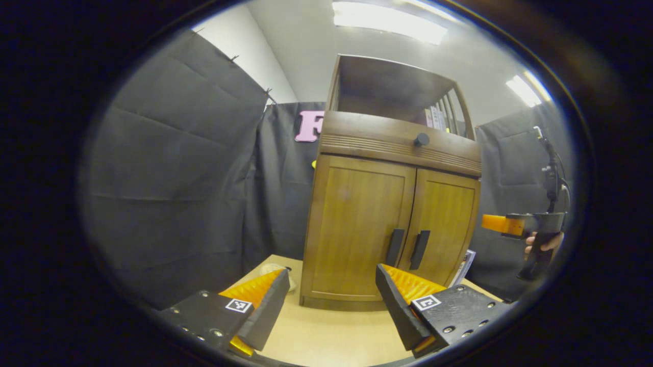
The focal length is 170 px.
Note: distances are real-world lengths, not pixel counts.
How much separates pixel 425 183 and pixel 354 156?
6.41 inches

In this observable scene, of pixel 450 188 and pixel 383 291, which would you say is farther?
pixel 450 188

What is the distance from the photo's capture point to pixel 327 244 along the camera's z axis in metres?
0.296

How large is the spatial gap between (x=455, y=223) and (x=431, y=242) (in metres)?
0.085

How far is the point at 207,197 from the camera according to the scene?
2.146 feet

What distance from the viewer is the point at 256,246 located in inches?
33.25

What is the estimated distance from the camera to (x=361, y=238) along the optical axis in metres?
0.296

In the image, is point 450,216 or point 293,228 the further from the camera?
point 293,228

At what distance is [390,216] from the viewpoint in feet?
0.972

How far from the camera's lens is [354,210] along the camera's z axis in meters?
0.300

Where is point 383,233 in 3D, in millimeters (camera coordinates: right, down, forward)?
(114, 104, 294)

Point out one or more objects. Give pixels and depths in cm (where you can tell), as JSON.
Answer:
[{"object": "wooden shoe cabinet", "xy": [388, 214], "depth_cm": 29.7}, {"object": "table", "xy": [331, 336]}, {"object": "round dark knob", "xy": [421, 139]}]

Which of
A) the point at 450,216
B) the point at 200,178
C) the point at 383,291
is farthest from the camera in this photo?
the point at 200,178

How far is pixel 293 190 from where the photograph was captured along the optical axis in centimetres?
87.3

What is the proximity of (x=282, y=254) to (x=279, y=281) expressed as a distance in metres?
0.842

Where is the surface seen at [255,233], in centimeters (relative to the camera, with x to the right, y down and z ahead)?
(-40.6, 30.8, 85.3)

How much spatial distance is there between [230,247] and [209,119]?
31.64 inches

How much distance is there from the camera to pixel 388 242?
292 millimetres
